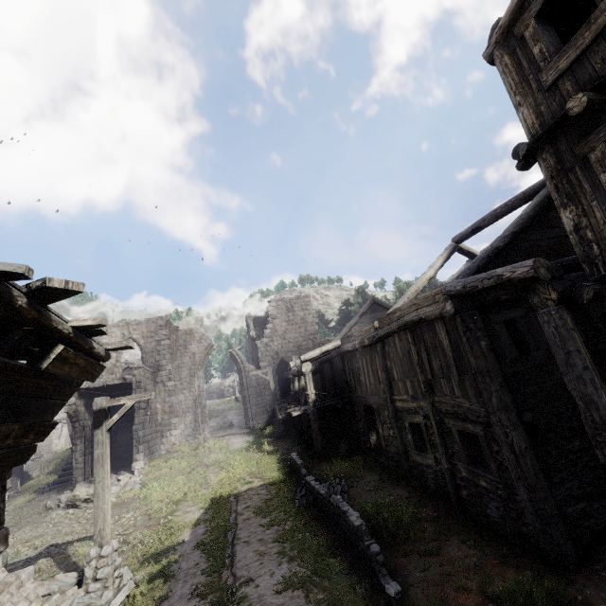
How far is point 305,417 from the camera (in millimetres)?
17375

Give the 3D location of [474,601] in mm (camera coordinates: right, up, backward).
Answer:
(3022, -5253, -5328)

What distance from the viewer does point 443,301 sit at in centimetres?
782

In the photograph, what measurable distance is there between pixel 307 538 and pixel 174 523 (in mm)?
5176

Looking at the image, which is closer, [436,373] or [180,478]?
[436,373]

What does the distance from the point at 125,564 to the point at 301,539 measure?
17.6ft

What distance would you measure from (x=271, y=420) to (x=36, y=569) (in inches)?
667

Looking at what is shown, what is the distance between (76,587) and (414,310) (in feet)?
36.6

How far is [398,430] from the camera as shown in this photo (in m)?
10.9

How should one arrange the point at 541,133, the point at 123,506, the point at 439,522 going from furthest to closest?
the point at 123,506, the point at 439,522, the point at 541,133

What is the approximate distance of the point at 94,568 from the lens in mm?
7195

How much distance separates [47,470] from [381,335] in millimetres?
40476

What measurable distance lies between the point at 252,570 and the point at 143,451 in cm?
1402

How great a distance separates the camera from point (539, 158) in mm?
5688

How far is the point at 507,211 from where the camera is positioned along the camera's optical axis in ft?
35.7

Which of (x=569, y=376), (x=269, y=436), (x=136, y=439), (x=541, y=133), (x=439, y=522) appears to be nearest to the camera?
(x=569, y=376)

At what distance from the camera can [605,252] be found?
4859mm

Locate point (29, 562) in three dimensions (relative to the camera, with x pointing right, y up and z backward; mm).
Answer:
(-9079, -8638, -10070)

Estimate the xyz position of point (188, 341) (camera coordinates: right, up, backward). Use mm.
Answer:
(-9797, -3293, -26016)

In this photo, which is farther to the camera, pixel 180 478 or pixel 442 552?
pixel 180 478

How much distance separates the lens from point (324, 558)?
23.5 ft

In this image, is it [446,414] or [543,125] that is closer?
[543,125]

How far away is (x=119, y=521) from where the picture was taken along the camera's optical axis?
12008 millimetres
